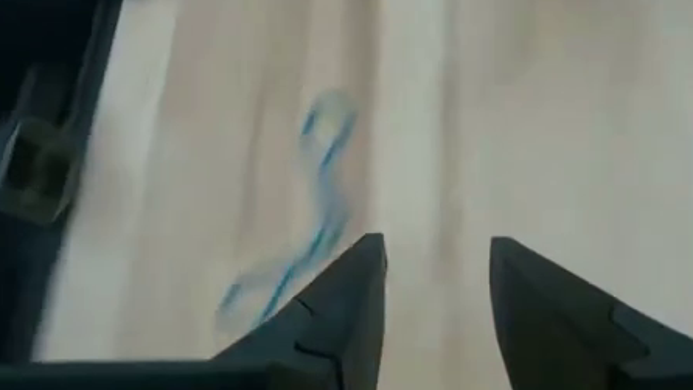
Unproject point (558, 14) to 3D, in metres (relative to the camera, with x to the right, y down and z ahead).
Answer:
(0.128, -0.109, 0.288)

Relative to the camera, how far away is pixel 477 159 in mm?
275

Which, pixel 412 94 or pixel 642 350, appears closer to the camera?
pixel 642 350

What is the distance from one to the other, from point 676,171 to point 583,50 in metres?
0.086

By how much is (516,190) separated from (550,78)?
71 mm

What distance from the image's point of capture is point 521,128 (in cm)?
27.5

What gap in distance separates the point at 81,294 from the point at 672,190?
0.330m

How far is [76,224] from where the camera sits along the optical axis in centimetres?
31.5

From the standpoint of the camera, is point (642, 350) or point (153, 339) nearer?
point (642, 350)

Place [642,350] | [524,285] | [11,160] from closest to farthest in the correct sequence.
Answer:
1. [642,350]
2. [524,285]
3. [11,160]

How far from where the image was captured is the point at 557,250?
0.834 feet

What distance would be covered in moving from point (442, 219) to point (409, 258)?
2.7 cm

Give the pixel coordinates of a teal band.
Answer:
[302,258]

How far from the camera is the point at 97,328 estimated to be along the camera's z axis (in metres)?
0.295

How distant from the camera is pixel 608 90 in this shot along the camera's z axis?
0.886 ft

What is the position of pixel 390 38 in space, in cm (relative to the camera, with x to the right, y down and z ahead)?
(2.8, -9.7, 30.6)

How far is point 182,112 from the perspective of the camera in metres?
0.321

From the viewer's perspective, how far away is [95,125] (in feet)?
1.088
